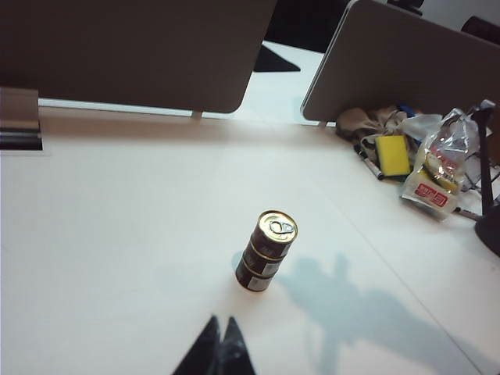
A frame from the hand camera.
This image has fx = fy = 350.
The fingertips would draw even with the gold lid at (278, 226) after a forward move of 30.9 cm.
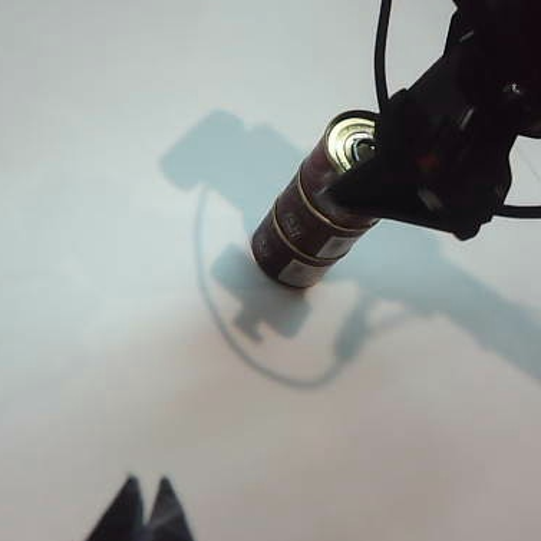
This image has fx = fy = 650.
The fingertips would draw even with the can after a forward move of 25.7 cm.
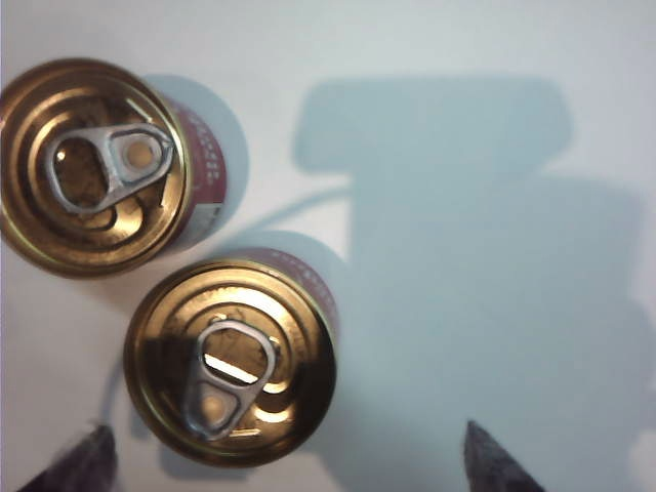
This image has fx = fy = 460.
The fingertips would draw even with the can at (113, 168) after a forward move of 4.5 cm.
